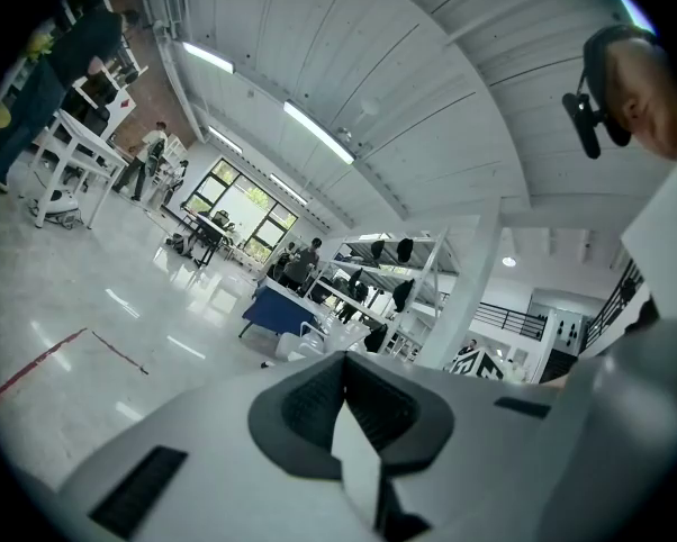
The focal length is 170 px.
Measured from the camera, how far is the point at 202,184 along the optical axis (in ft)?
13.131

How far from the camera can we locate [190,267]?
2237 mm

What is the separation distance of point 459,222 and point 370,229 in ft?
6.491

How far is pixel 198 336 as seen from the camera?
47.58 inches

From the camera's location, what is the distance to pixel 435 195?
7.029 feet

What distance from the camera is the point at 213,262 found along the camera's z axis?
3.252 meters

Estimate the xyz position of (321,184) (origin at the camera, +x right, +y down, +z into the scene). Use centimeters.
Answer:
(-42.1, -205.7, 376.7)

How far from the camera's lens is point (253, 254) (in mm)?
4535

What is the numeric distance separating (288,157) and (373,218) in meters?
2.457

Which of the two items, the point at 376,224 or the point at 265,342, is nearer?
the point at 265,342

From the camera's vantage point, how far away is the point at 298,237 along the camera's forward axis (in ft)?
15.317

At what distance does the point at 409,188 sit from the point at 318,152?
1.769 metres

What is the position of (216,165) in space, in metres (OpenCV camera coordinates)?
(-3.746, -3.195, 4.025)

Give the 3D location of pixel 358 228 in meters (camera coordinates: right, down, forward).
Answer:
(0.502, -1.081, 4.234)

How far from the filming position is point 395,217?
3.124 metres

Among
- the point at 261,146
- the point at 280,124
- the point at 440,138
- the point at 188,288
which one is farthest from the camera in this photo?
the point at 261,146

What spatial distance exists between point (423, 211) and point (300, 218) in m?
3.294

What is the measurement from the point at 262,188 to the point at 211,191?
161.5 cm

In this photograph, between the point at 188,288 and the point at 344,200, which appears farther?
the point at 344,200

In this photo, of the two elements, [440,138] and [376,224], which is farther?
[376,224]

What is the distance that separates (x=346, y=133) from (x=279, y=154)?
2.568 m

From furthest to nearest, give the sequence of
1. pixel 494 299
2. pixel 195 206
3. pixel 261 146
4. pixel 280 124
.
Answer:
pixel 494 299 → pixel 195 206 → pixel 261 146 → pixel 280 124

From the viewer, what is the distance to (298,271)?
112.22 inches
